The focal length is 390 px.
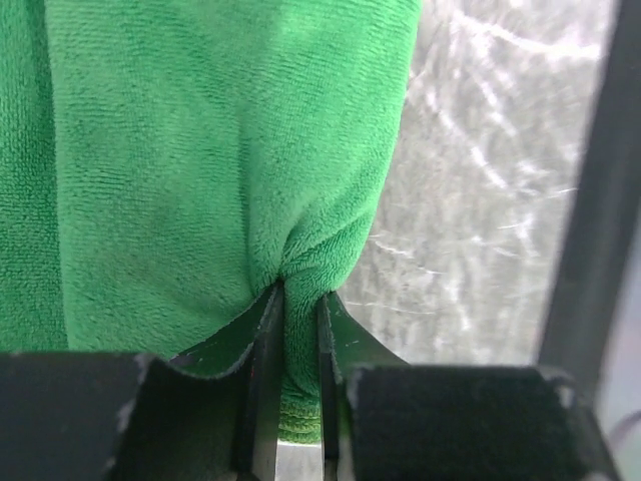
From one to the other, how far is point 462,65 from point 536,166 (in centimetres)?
9.3

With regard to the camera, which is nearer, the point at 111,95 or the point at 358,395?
the point at 358,395

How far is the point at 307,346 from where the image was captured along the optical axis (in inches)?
4.89

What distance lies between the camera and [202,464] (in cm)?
5.4

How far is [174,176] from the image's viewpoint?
0.345ft

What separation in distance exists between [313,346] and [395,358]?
4.8 centimetres

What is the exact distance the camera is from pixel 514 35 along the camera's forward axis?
0.694ft

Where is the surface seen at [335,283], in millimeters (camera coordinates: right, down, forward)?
(5, 13, 127)

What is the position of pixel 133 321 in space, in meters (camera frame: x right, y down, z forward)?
(-0.052, 0.022, 0.110)

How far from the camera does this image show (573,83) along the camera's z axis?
0.826 feet

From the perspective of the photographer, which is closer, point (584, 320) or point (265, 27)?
point (265, 27)

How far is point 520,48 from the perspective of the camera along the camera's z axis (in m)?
0.217

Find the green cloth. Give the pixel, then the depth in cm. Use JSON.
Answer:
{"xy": [201, 170], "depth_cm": 10.8}

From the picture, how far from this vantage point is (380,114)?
0.374ft

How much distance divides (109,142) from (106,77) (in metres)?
0.015

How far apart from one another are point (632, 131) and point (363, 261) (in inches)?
10.63

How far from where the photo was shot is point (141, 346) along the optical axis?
113 millimetres
